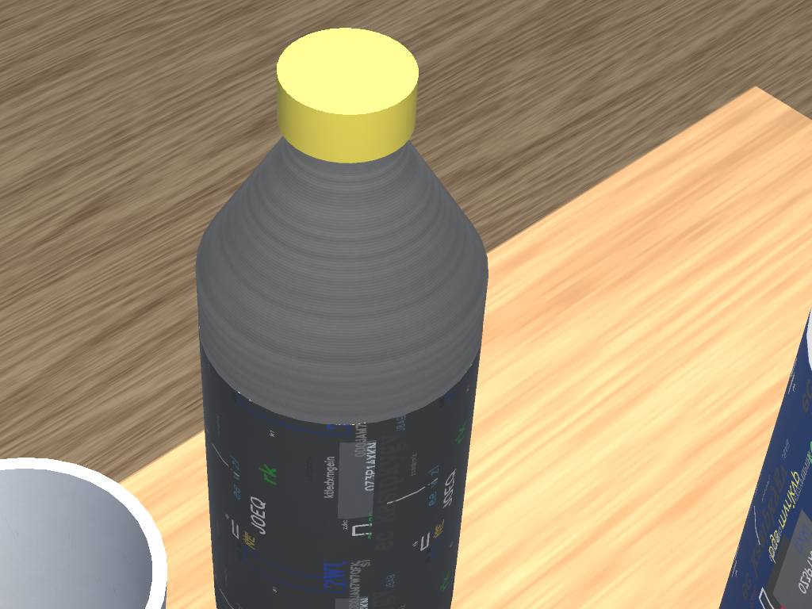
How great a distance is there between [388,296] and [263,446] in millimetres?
54

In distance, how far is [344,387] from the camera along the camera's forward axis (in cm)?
37.6

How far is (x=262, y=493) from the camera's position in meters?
0.41

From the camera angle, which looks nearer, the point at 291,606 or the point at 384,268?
the point at 384,268

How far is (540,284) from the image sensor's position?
579mm

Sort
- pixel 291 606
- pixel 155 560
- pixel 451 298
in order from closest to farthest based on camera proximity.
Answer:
pixel 155 560
pixel 451 298
pixel 291 606

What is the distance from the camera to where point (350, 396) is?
1.239ft

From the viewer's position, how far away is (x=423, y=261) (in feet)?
1.22

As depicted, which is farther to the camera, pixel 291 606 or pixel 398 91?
pixel 291 606

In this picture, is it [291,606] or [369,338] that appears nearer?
[369,338]

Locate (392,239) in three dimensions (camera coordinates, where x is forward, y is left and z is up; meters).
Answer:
(0.367, 0.003, 0.014)

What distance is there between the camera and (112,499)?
364 millimetres

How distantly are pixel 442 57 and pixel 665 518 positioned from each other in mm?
1413

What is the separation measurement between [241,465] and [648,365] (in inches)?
7.46

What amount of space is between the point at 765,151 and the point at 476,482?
0.656 feet

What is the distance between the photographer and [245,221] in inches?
14.80

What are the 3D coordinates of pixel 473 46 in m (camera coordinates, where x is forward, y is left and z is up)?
(1.897, -0.075, 0.291)

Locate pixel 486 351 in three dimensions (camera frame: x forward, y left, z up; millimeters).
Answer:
(555, -27, -16)

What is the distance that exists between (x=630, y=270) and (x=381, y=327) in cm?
23.2

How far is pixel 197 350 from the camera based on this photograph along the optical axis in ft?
5.08

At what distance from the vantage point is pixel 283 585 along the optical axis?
1.419 ft

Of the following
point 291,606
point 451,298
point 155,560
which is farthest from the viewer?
point 291,606

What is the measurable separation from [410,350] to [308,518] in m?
0.06
